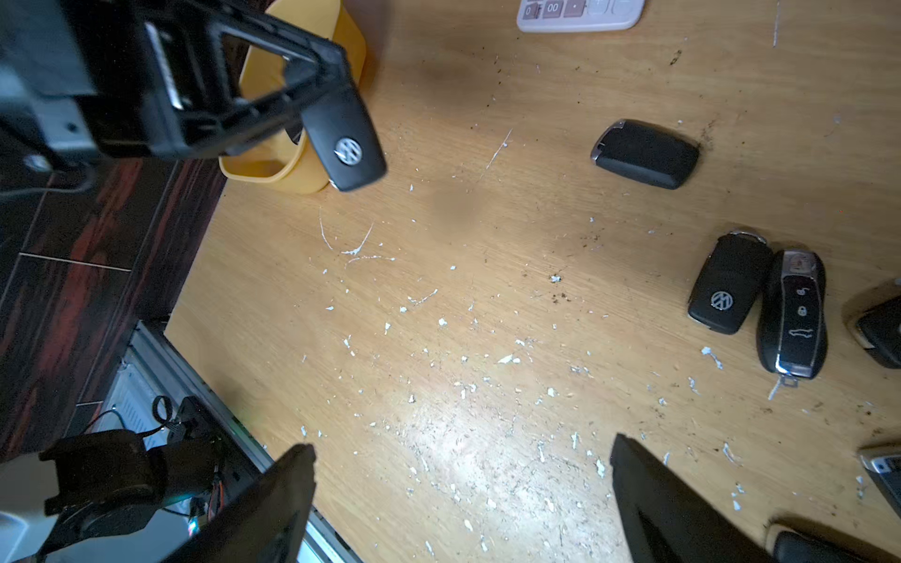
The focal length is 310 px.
3D distance between the black fob at (x=639, y=151) and the black car key at (x=736, y=266):
11 centimetres
the black car key at (x=736, y=266) span:
7 centimetres
farther one between the black car key at (x=736, y=266) and the black fob at (x=639, y=151):
The black fob
